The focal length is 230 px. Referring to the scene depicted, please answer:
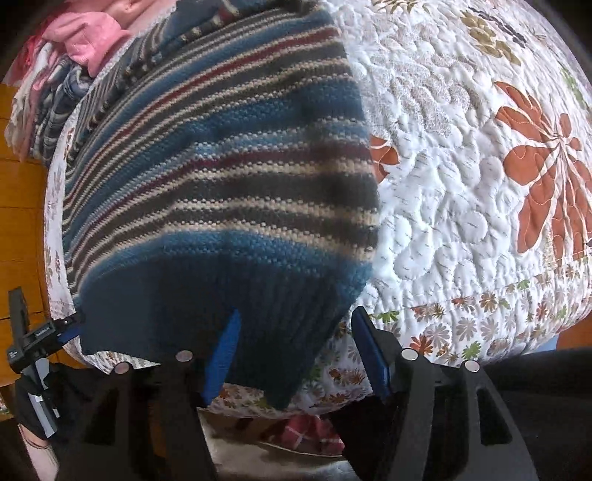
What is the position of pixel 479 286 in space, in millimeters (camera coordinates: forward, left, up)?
(122, -132, -25)

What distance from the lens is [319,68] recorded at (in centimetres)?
12.2

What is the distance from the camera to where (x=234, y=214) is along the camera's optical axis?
15.1cm

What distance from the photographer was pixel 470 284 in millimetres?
124

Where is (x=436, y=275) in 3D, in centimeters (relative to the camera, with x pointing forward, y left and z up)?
(13.2, -9.5, -1.6)

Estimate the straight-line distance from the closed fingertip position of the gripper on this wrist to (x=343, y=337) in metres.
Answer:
0.041

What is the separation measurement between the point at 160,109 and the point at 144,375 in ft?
0.808

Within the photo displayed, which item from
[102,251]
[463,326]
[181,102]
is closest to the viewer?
[463,326]

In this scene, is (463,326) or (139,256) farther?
(139,256)

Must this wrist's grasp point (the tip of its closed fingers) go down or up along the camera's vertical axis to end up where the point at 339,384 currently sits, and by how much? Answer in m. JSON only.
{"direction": "down", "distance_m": 0.061}

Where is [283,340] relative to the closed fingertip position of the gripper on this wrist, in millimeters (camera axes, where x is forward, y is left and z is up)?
(15, 10, -23)

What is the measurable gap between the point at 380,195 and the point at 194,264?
0.145m

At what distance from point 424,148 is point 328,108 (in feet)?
0.240

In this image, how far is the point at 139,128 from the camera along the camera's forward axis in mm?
185

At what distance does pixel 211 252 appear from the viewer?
0.158 meters

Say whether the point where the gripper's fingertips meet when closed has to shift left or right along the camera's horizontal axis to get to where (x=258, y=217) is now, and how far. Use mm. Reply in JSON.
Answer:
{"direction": "left", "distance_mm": 26}

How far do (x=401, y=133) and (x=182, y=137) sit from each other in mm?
179

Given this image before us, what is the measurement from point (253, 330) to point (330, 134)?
14.0 cm

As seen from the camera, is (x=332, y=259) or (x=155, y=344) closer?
(x=332, y=259)

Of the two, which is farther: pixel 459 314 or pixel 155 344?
pixel 155 344

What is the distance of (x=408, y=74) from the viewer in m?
0.123

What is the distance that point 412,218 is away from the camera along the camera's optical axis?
13.6cm

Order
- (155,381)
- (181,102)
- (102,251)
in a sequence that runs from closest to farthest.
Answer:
(155,381) → (181,102) → (102,251)

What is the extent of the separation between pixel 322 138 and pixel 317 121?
0.044 feet

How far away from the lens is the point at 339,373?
14.5 centimetres

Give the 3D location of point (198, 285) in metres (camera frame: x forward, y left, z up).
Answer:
(0.161, 0.075, -0.025)

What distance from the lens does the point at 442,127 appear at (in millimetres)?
124
